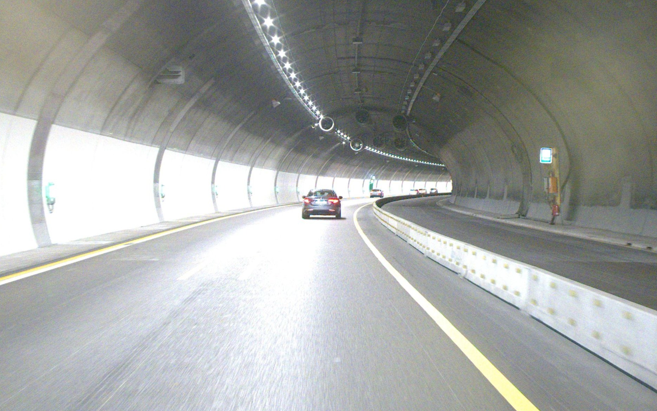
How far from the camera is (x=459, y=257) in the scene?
2191cm

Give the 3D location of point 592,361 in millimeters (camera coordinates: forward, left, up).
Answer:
(10534, -2308, -1355)

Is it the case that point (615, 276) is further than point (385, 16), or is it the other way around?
point (385, 16)

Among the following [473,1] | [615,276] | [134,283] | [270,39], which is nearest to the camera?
[134,283]

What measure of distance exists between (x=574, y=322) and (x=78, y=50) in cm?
1800

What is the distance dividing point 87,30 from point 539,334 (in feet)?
55.1

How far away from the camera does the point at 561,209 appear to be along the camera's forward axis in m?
52.2

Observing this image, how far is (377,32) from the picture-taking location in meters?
52.2

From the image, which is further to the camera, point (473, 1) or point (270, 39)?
point (270, 39)

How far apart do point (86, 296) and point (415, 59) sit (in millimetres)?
45345

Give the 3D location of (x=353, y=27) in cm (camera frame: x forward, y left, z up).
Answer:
(5017, -102, 738)

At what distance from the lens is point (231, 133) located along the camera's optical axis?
64928 millimetres

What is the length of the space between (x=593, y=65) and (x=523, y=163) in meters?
27.1

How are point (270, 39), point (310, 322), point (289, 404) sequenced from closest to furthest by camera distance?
point (289, 404), point (310, 322), point (270, 39)

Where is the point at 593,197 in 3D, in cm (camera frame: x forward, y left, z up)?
(4585, -1012, 30)

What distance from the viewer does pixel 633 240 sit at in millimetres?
33561

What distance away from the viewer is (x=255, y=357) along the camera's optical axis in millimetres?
10528

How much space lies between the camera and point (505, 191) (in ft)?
246

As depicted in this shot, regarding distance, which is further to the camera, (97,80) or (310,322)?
(97,80)

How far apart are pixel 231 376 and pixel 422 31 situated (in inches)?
1634

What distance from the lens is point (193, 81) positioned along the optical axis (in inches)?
1552

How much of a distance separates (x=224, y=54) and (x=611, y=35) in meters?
15.5

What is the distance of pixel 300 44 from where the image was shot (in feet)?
170
